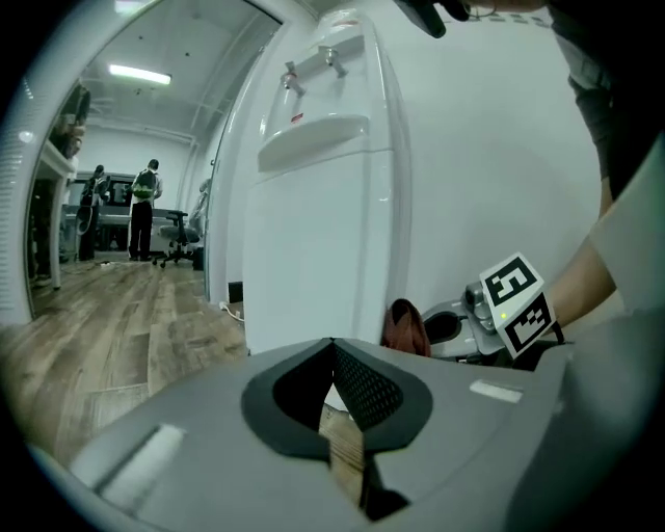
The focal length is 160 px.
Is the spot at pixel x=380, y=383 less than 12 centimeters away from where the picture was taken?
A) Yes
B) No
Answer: A
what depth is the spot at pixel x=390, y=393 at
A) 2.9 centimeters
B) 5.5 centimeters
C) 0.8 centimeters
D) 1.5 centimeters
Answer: B
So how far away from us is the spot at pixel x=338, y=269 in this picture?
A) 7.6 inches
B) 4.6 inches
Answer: A
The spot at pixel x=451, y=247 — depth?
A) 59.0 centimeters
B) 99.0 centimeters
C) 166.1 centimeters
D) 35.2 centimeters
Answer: D
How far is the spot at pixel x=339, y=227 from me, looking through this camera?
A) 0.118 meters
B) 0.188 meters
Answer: B
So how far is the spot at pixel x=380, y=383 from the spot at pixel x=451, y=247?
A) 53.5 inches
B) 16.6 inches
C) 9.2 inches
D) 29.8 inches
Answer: B
